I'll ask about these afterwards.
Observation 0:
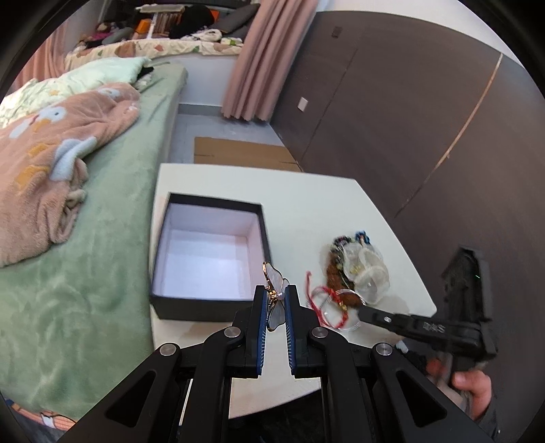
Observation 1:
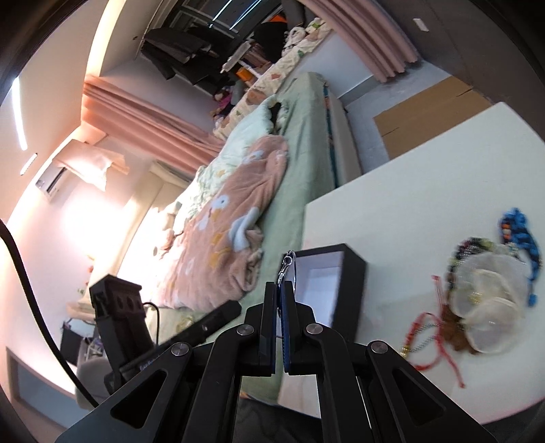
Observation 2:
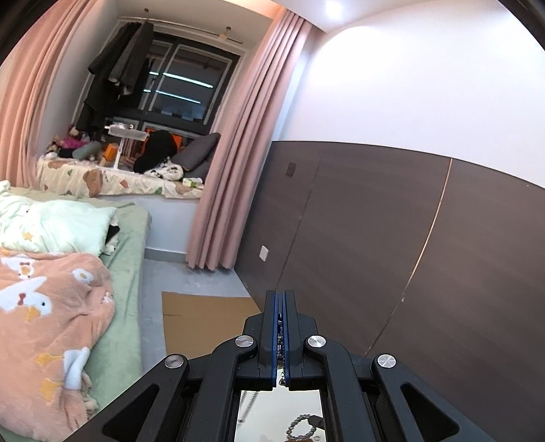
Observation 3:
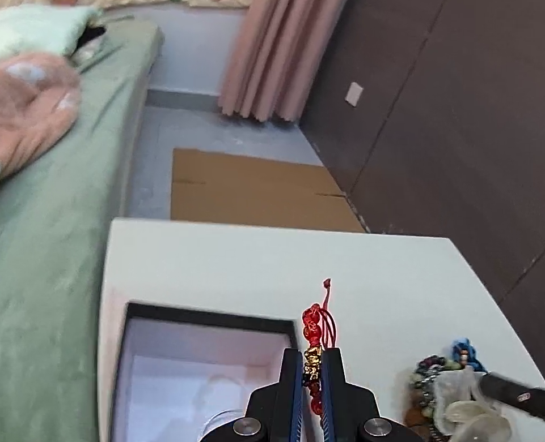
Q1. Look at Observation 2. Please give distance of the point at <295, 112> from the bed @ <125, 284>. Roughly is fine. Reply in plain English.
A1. The 3D distance between the point at <295, 112> and the bed @ <125, 284> comes to 165 cm.

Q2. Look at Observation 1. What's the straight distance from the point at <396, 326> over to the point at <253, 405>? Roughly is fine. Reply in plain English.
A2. In the real scene, the point at <396, 326> and the point at <253, 405> are separated by 30 cm, point to point.

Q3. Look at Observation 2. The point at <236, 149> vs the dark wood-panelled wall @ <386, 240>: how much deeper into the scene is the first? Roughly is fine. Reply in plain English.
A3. The extra depth of the point at <236, 149> over the dark wood-panelled wall @ <386, 240> is 78 cm.

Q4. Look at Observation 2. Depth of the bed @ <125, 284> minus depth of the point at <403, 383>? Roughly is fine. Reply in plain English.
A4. The range offset of the bed @ <125, 284> beyond the point at <403, 383> is 58 cm.

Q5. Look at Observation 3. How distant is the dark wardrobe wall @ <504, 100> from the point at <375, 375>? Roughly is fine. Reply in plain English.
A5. The real-world distance between the point at <375, 375> and the dark wardrobe wall @ <504, 100> is approximately 81 cm.

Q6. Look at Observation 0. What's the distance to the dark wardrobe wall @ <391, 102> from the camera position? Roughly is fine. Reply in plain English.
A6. The dark wardrobe wall @ <391, 102> lies at roughly 65 cm from the camera.

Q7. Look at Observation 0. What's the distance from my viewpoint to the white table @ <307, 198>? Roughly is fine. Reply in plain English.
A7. The white table @ <307, 198> is at a depth of 37 cm.

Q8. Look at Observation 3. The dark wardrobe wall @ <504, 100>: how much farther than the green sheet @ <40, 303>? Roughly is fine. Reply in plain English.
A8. Relative to the camera, the dark wardrobe wall @ <504, 100> is deeper than the green sheet @ <40, 303> by 48 cm.

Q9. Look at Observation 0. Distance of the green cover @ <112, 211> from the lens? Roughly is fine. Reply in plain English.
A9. The camera sees the green cover @ <112, 211> at a depth of 22 cm.

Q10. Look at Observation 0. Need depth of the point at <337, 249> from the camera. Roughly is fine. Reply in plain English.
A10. The camera sees the point at <337, 249> at a depth of 28 cm.

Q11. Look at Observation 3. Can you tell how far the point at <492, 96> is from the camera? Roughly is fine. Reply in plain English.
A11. Measured from the camera, the point at <492, 96> is 75 cm away.

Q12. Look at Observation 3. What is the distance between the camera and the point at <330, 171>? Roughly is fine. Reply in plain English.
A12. The distance from the camera to the point at <330, 171> is 153 cm.

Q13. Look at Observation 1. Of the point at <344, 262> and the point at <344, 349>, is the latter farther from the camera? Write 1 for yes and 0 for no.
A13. 0

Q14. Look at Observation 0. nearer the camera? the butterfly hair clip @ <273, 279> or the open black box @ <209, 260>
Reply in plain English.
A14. Comparing the butterfly hair clip @ <273, 279> and the open black box @ <209, 260>, the smaller distance from the camera belongs to the butterfly hair clip.

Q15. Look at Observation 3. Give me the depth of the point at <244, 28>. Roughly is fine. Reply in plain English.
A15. The depth of the point at <244, 28> is 139 cm.

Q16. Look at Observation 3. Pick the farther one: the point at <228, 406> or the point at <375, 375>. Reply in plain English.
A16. Of the point at <228, 406> and the point at <375, 375>, the more remote from the camera is the point at <375, 375>.

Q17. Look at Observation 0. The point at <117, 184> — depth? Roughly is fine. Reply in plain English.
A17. In camera coordinates, the point at <117, 184> has a depth of 25 cm.

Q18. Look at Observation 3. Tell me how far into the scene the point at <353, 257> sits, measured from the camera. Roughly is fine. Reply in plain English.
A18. The range from the camera to the point at <353, 257> is 37 cm.

